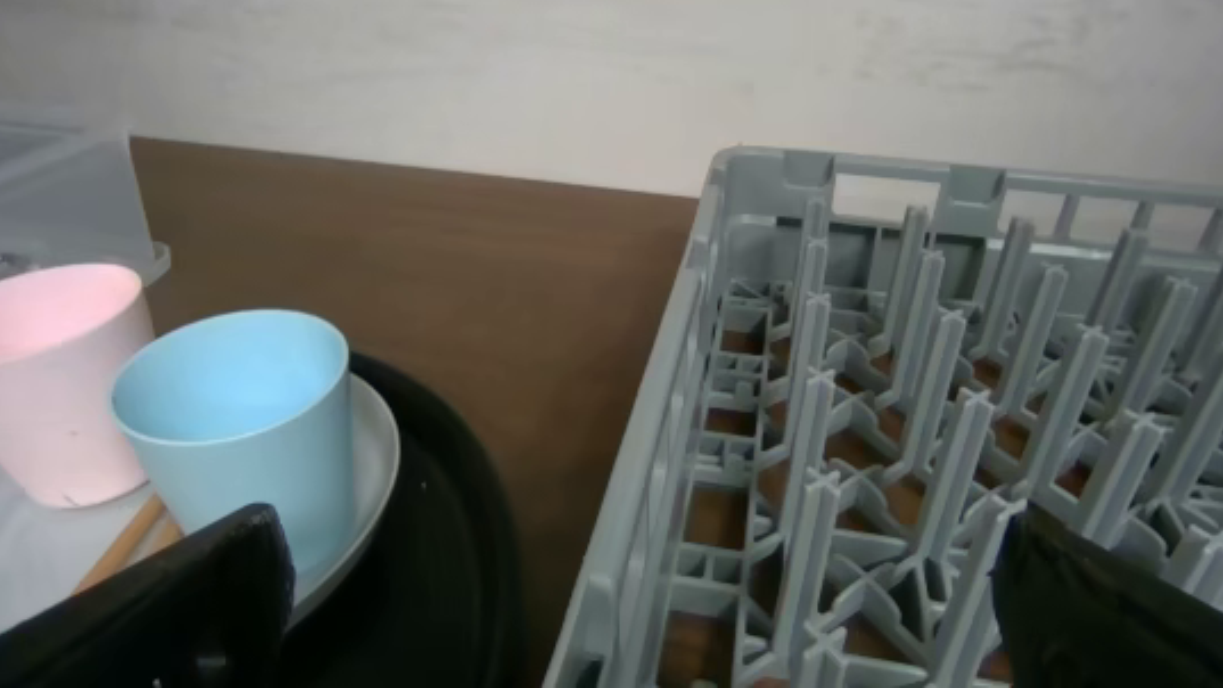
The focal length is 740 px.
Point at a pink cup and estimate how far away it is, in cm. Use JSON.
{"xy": [30, 320], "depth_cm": 31.3}
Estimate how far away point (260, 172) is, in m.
0.671
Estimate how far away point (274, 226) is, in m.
0.572
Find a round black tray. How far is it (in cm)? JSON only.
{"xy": [420, 620], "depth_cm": 27.1}
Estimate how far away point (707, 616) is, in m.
0.275
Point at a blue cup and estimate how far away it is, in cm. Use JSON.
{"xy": [231, 392], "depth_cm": 28.9}
